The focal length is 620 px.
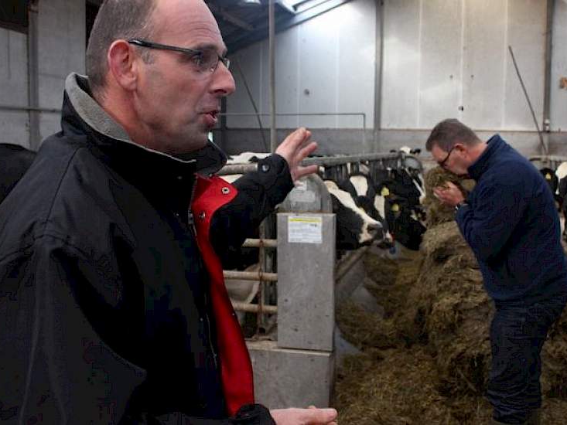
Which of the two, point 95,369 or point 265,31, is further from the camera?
point 265,31

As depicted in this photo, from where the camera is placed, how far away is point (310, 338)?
3964mm

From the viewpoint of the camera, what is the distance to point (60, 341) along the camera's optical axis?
35.4 inches

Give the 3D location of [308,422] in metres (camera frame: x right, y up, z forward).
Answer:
(0.05, -0.41, 1.22)

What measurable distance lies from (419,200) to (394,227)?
1106 millimetres

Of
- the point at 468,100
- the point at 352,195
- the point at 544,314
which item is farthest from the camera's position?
the point at 468,100

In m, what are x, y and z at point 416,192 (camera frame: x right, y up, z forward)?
(1.72, 0.27, 8.05)

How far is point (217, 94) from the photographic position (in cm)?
127

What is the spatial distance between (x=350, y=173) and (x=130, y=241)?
6.61 m

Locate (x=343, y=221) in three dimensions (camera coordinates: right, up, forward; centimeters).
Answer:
(50, -7, 521)

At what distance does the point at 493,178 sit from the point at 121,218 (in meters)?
2.49

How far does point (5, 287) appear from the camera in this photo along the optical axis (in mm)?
938

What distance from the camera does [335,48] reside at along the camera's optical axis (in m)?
16.2

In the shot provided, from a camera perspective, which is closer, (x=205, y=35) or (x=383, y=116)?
(x=205, y=35)

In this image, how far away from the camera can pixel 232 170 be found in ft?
12.5

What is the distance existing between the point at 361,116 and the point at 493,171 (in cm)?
1309

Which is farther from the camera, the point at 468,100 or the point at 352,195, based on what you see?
the point at 468,100

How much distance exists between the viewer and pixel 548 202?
3.18 meters

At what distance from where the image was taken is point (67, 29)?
1038 centimetres

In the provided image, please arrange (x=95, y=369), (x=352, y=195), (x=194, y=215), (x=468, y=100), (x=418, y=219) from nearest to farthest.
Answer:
(x=95, y=369) → (x=194, y=215) → (x=352, y=195) → (x=418, y=219) → (x=468, y=100)

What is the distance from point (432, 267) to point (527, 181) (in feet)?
7.18

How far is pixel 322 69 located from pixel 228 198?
1530 cm

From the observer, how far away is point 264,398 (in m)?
4.14
